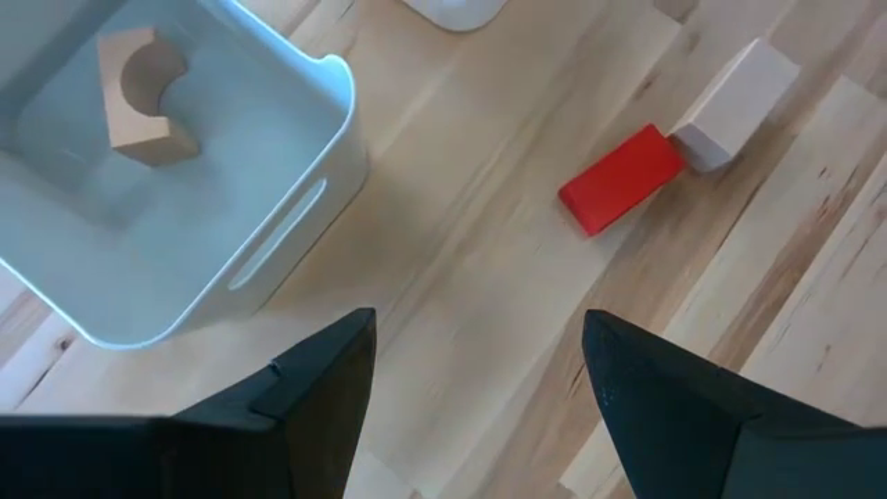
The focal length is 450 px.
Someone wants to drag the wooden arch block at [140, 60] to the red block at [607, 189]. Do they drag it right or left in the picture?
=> Right
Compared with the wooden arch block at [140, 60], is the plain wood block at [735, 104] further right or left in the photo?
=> Right
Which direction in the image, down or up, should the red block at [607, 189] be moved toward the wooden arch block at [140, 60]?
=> Up
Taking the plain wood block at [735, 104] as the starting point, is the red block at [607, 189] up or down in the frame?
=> Down
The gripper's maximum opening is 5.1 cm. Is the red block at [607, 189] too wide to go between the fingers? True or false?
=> False
